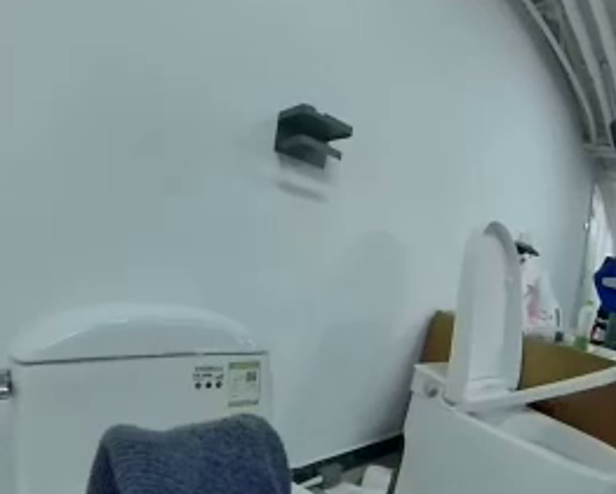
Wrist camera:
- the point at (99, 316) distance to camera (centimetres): 38.8
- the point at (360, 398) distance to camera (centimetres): 120.0
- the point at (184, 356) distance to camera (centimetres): 44.2
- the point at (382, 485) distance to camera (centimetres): 100.7
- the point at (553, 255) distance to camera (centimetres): 278.0
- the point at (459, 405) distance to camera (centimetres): 89.7
